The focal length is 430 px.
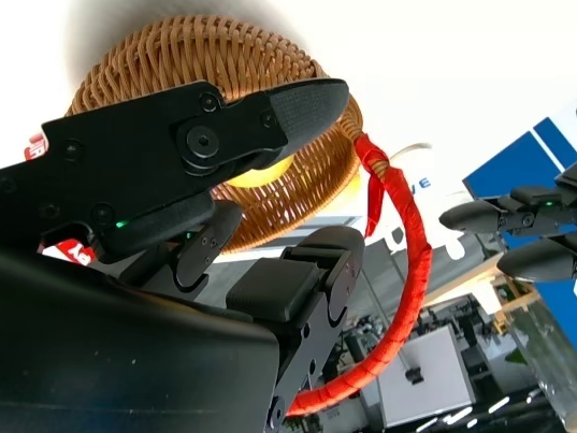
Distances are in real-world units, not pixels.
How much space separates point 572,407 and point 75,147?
5.356ft

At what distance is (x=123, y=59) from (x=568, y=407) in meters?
1.594

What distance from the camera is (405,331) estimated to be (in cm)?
19.7

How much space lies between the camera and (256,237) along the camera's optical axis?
0.354m

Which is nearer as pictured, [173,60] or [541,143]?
[173,60]

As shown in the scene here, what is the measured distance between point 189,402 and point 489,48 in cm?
43.4

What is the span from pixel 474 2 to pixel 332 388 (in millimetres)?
314

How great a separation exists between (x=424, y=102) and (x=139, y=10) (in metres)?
0.301

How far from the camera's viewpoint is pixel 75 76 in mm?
257

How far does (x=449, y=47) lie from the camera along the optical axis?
377 mm

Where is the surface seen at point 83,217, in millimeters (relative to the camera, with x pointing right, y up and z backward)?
(-35, 0, -72)

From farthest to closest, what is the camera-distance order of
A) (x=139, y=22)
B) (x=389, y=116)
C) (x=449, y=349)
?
(x=449, y=349), (x=389, y=116), (x=139, y=22)

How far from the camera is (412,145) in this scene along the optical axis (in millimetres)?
503

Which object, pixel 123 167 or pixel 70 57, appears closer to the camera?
pixel 123 167

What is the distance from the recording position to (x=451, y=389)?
1500mm

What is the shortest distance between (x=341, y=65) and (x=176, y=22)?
0.534 feet

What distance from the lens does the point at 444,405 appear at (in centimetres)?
150.1

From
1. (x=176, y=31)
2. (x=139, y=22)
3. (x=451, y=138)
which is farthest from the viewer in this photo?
(x=451, y=138)

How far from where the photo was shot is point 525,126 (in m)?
0.580

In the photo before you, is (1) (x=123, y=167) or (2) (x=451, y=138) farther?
(2) (x=451, y=138)

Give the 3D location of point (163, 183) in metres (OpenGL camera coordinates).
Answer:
(-0.024, 0.006, -0.080)

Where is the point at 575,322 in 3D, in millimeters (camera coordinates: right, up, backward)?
(721, -268, -1059)

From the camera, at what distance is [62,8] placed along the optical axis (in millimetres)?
219
